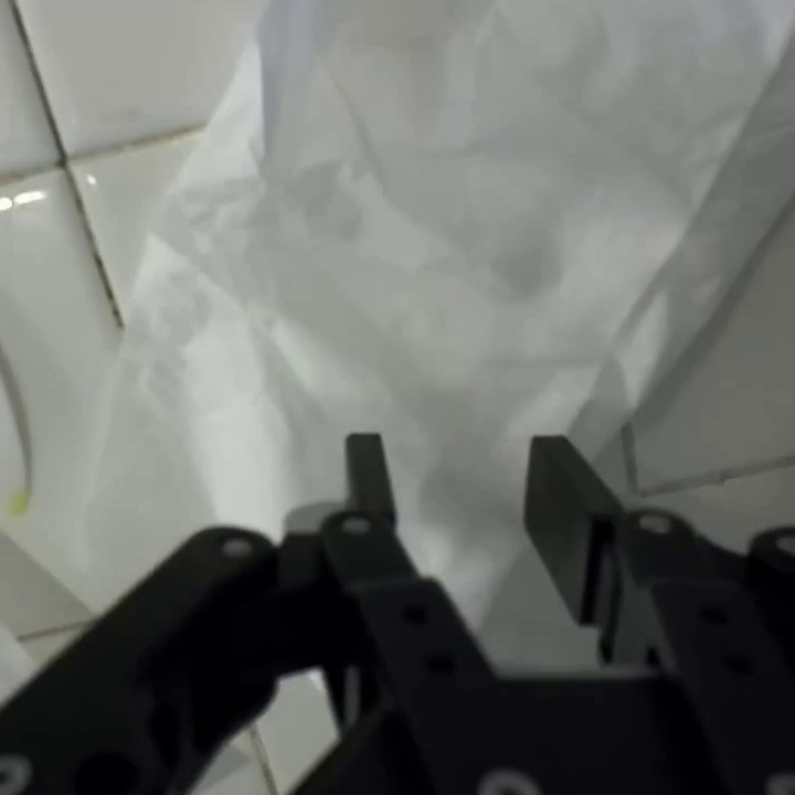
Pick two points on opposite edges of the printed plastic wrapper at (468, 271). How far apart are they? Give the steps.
Actual span ≈ 11.7 cm
Edge pixels: (227, 93), (641, 399)
Apparent span = √((641 − 227)² + (399 − 93)²) = 515 px
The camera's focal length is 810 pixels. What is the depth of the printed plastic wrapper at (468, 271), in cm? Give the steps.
Depth = focal length × actual span ÷ apparent span = 810 × 11.7 ÷ 515 = 18.4 cm
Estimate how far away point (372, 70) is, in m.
0.16
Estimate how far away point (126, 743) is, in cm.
8.5
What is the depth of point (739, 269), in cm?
18.3
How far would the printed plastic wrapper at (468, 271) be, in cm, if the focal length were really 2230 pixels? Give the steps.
Depth = focal length × actual span ÷ apparent span = 2230 × 11.7 ÷ 515 = 50.7 cm
